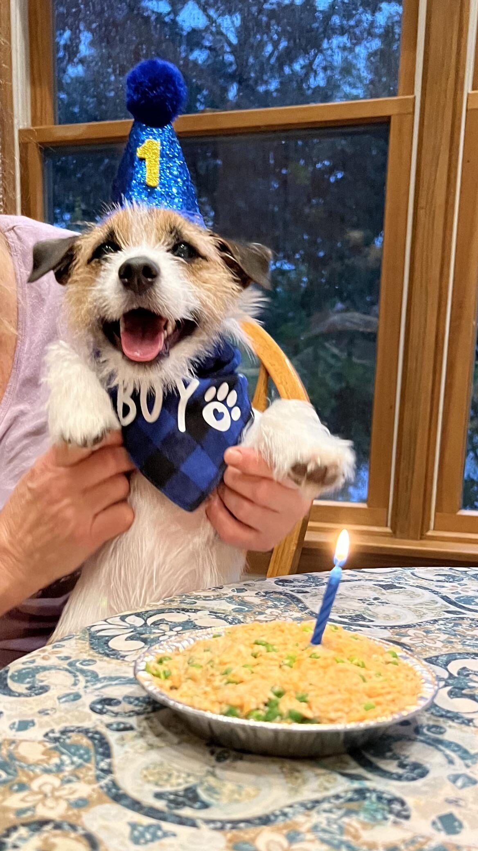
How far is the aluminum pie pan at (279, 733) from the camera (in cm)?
41.1
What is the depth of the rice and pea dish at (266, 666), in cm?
45.6
